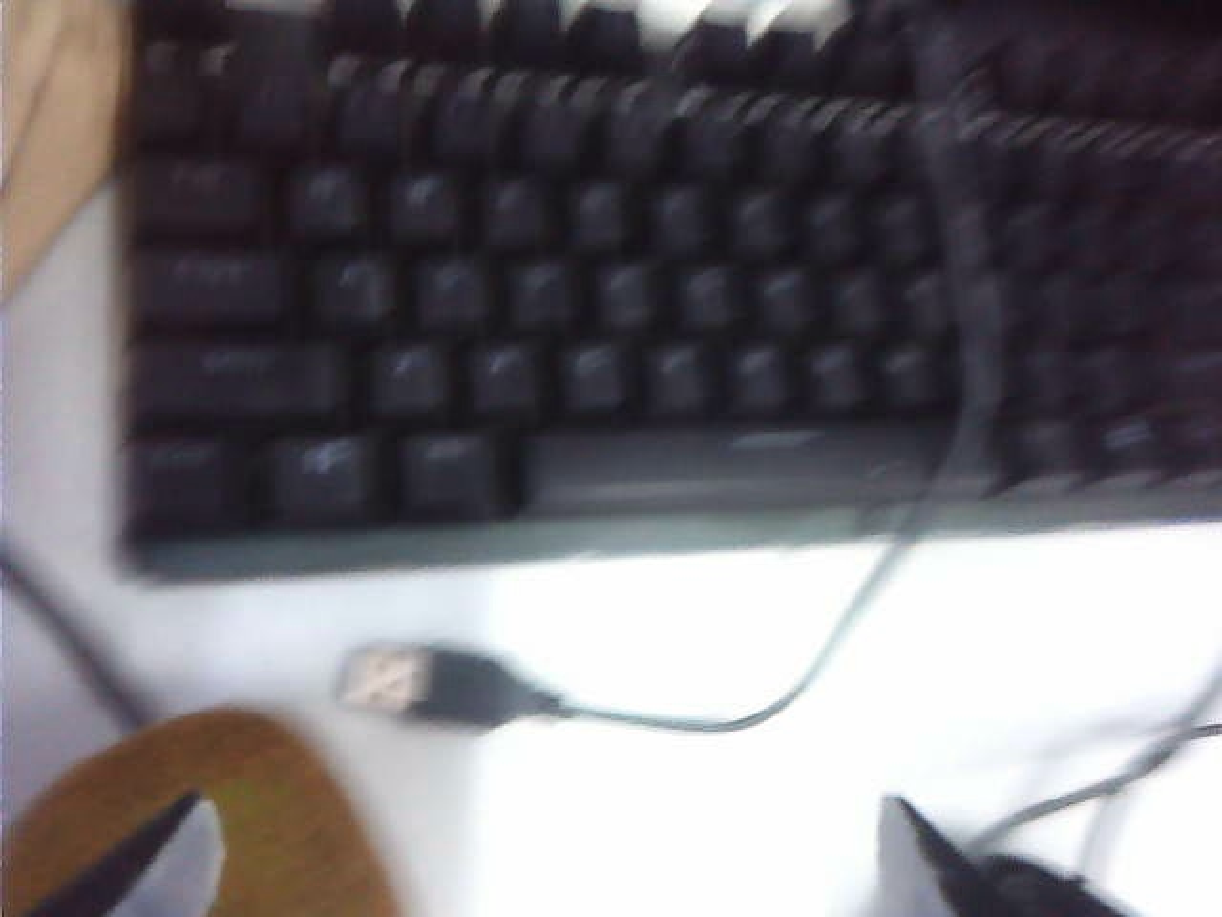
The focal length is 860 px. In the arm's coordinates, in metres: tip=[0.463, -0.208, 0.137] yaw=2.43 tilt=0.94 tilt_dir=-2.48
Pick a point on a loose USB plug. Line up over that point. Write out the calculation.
Loose USB plug: pixel (424, 684)
Spot straight below the gripper: (454, 819)
Error right in the image ≈ -0.010 m
Error up in the image ≈ 0.026 m
Image right, in the arm's axes = (cos(yaw), sin(yaw)) = (cos(2.43), sin(2.43)) = (-0.757, 0.653)
Image up, in the arm's axes = (-sin(yaw), cos(yaw)) = (-0.653, -0.757)
Move = error right × image right + error up × image up = -0.010 × (-0.757, 0.653) + 0.026 × (-0.653, -0.757) = (-0.009, -0.026) m
New position = tip + move = (0.463, -0.208) + (-0.009, -0.026) = (0.454, -0.234) m
Distance to move = √((-0.009)² + (-0.026)²) = 0.028 m
Lined up already (within 0.02 m)? 0.028 ≥ 0.02, so no
